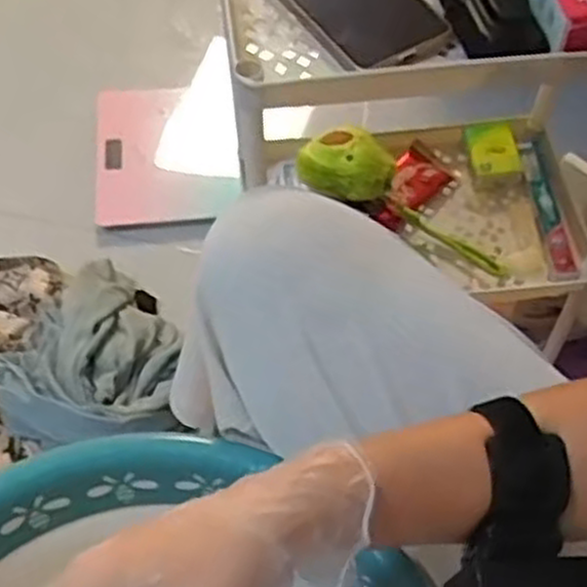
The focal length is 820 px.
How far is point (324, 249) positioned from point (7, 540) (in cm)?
28.1

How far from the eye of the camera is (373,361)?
44.7 centimetres

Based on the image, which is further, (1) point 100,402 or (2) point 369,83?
(1) point 100,402

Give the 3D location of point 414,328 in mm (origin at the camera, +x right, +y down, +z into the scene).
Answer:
(68, 20, 459)

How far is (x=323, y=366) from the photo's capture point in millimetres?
447

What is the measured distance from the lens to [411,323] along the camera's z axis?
0.460 meters

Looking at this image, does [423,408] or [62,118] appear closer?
[423,408]

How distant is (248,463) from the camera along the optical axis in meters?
0.519

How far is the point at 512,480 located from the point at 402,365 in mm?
116

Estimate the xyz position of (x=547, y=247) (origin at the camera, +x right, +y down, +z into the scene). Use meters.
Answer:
(0.233, -0.042, 0.739)

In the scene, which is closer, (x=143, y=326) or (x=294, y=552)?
(x=294, y=552)

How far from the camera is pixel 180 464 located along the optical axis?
52.6 centimetres

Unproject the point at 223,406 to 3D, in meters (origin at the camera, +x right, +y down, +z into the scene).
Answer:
(-0.045, 0.073, 0.523)

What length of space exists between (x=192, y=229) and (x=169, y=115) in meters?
0.233

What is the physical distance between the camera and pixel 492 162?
31.21 inches

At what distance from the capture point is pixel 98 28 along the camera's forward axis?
1.457 m

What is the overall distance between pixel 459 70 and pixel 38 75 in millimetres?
1152

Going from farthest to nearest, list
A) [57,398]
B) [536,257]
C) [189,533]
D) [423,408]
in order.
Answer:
[57,398], [536,257], [423,408], [189,533]

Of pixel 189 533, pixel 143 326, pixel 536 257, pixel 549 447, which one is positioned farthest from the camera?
pixel 143 326

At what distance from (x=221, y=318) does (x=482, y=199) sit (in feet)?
1.293

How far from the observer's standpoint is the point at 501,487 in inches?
13.66

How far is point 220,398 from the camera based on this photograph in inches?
20.56

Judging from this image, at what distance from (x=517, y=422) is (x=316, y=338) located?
0.424ft
